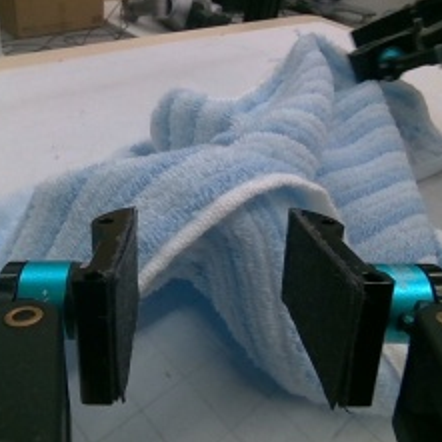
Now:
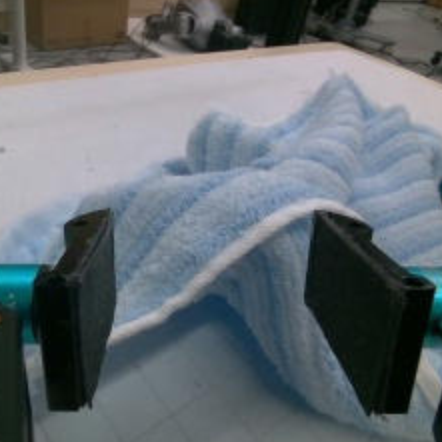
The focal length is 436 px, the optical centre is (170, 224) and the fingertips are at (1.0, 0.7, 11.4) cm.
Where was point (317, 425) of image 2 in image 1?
[291, 409]
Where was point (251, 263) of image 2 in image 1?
[213, 245]
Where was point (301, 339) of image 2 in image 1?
[267, 321]
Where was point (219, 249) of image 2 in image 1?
[171, 233]
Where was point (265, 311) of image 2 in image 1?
[230, 294]
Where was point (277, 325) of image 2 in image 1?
[243, 308]
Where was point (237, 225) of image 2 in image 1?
[190, 206]
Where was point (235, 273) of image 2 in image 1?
[196, 256]
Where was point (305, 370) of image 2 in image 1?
[274, 352]
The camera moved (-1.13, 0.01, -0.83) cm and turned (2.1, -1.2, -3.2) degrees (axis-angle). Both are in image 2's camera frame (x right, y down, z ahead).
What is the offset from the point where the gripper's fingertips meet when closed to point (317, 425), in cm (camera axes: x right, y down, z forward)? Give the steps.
Match in image 1: (291, 409)
Lens distortion: small
Corrected for the turn = (291, 409) rotated by (-2.1, 1.2, 3.2) degrees = (292, 436)
Disparity in x = 292 - 317 = -25 px
Pixels from centre = 292 - 170 = 122 px
Depth = (focal length * move right - pixels from centre * move ahead) / disparity = (436 * (-1.13) - 122 * (-0.83)) / (-25) = (-492.68 - (-101.26)) / (-25) = -391.42 / (-25) = 15.7 cm
Right of the camera = (x - centre x) * depth / focal length = (317 - 170) * 15.7 / 436 = 5.3 cm
Down from the camera = (y - centre y) * depth / focal length = (425 - 224) * 15.7 / 436 = 7.2 cm
Offset = (right, down, depth) - fingertips = (5.3, 7.2, 15.7) - (1.0, 0.7, 11.4) = (4.3, 6.5, 4.3) cm
Would closing now pinch that exact spot? no
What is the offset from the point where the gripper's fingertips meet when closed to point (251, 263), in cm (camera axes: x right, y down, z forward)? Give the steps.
Match in image 1: (213, 245)
Lens distortion: small
Corrected for the turn = (213, 245) rotated by (-2.1, 1.2, 3.2) degrees = (221, 264)
Disparity in x = 221 - 251 = -30 px
Pixels from centre = 221 - 170 = 51 px
Depth = (focal length * move right - pixels from centre * move ahead) / disparity = (436 * (-1.13) - 51 * (-0.83)) / (-30) = (-492.68 - (-42.33)) / (-30) = -450.35 / (-30) = 15.0 cm
Right of the camera = (x - centre x) * depth / focal length = (251 - 170) * 15.0 / 436 = 2.8 cm
Down from the camera = (y - centre y) * depth / focal length = (263 - 224) * 15.0 / 436 = 1.3 cm
Offset = (right, down, depth) - fingertips = (2.8, 1.3, 15.0) - (1.0, 0.7, 11.4) = (1.8, 0.6, 3.6) cm
Would closing now pinch that exact spot? no
